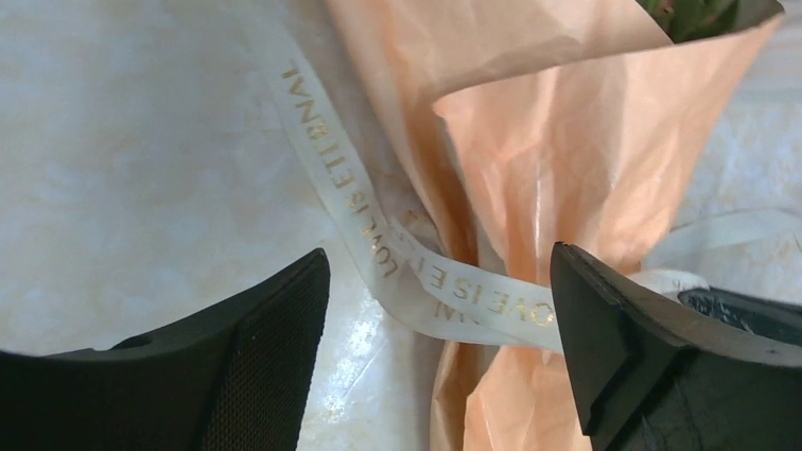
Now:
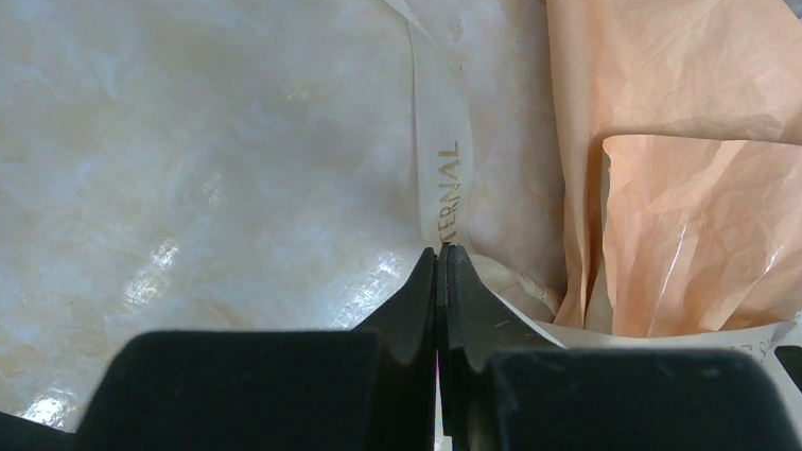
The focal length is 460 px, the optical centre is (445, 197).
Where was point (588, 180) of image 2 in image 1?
[424, 146]
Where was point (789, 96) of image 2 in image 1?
[578, 11]
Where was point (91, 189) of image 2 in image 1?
out of view
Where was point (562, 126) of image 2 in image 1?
[379, 102]
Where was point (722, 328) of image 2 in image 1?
[593, 249]
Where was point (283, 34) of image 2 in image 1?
[57, 89]
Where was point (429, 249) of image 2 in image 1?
moved
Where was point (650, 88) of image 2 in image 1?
[451, 41]
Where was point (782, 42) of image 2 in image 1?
out of view
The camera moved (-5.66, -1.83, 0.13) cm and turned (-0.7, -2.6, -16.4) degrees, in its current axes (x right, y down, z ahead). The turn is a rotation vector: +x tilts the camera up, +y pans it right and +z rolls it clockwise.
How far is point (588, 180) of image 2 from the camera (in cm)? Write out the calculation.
Match in image 1: (424, 146)
Lens distortion: small
Corrected for the turn = (424, 146) rotated by (0.7, 2.6, 16.4) degrees = (461, 140)
Parallax in x = 461 - 588 = -127 px
Pixels from centre = 461 - 445 = 16 px
Depth = (focal length · move right - pixels from centre · move ahead) / parallax = (460 · (-5.66) - 16 · 0.13) / (-127) = (-2603.6 - 2.08) / (-127) = -2605.68 / (-127) = 20.5 cm
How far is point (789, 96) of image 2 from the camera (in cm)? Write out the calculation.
Match in image 1: (578, 11)
Lens distortion: small
Corrected for the turn = (578, 11) rotated by (0.7, 2.6, 16.4) degrees = (651, 51)
Parallax in x = 651 - 789 = -138 px
Pixels from centre = 651 - 445 = 206 px
Depth = (focal length · move right - pixels from centre · move ahead) / parallax = (460 · (-5.66) - 206 · 0.13) / (-138) = (-2603.6 - 26.78) / (-138) = -2630.38 / (-138) = 19.1 cm
